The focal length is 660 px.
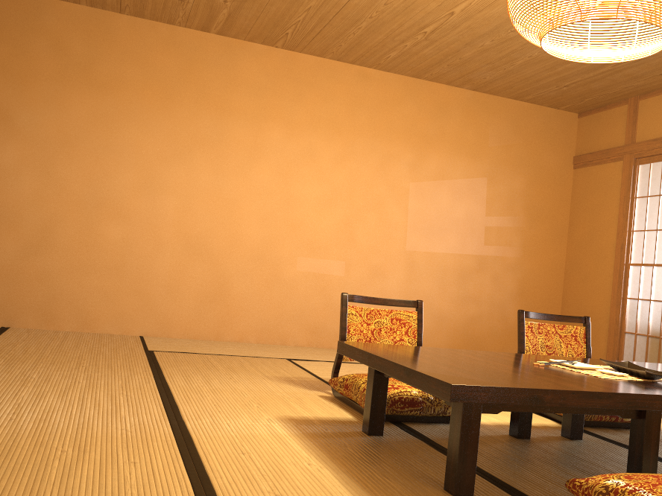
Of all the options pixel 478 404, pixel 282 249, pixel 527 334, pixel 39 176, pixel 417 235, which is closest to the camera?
pixel 478 404

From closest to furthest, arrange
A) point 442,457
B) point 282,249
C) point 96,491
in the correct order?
point 96,491 < point 442,457 < point 282,249

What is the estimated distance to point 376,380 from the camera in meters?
2.68

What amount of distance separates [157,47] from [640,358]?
6.82 m

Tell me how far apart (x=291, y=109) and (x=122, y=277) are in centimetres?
196

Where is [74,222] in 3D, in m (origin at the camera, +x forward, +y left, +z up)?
(5.09, 1.96, 0.20)

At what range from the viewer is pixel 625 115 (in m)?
5.95

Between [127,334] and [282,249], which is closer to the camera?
[127,334]

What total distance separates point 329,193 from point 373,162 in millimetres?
506

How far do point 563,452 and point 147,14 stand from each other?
433cm

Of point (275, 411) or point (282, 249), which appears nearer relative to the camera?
point (275, 411)

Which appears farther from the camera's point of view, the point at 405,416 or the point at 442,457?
the point at 405,416

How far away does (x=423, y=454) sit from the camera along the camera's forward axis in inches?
96.7

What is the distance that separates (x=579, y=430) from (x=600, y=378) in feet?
2.35

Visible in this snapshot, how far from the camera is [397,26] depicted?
15.9 ft

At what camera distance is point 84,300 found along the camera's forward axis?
511 centimetres

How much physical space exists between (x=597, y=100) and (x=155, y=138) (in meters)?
3.98

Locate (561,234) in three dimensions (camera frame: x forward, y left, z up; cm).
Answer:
(650, -228, 13)

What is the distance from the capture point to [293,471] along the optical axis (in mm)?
2084

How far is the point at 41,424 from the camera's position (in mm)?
2354

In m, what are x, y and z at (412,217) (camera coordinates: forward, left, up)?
(5.99, -0.74, 0.28)

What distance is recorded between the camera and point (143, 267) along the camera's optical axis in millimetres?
5250

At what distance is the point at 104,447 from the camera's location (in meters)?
2.15
